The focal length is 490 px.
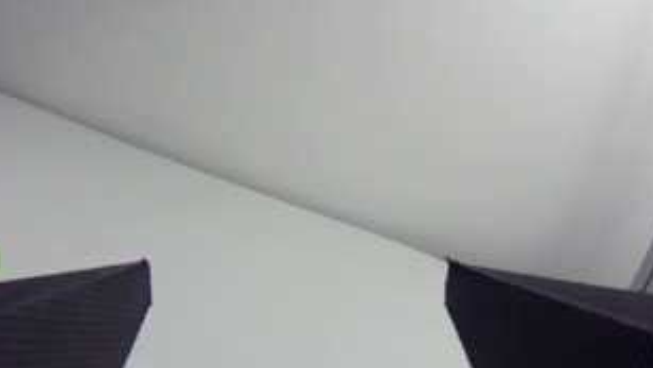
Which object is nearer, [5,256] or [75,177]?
[5,256]

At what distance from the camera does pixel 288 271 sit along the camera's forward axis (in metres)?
0.557

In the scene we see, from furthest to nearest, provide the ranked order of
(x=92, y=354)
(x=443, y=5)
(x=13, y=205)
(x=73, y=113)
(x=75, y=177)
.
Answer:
(x=73, y=113) → (x=443, y=5) → (x=75, y=177) → (x=13, y=205) → (x=92, y=354)

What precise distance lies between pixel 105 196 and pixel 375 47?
0.464m

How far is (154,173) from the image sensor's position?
0.696 m

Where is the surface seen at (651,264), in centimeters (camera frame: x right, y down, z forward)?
(49.3, 13.1, 60.8)

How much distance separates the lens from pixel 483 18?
730 millimetres

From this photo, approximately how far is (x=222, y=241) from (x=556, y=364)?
20.55 inches

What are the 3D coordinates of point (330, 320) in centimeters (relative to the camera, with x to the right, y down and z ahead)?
(0.5, 14.0, 48.5)

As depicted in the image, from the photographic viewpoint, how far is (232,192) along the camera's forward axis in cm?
74.8

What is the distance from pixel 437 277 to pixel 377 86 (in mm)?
314

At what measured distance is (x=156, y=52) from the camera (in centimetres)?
75.2

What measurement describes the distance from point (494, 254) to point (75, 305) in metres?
0.847

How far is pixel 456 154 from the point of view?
0.792 m

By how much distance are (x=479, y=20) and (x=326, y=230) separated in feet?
1.374

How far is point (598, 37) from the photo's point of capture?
73.0 centimetres

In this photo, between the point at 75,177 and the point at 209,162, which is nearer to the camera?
the point at 75,177

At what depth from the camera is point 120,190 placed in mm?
589

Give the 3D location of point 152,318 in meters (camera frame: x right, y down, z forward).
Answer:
(-0.144, 0.114, 0.375)

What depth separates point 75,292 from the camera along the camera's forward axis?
7.8 centimetres

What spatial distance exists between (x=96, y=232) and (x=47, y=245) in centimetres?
6.7

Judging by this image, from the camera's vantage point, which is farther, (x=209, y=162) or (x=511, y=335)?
(x=209, y=162)

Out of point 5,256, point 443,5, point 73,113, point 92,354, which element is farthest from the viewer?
point 73,113
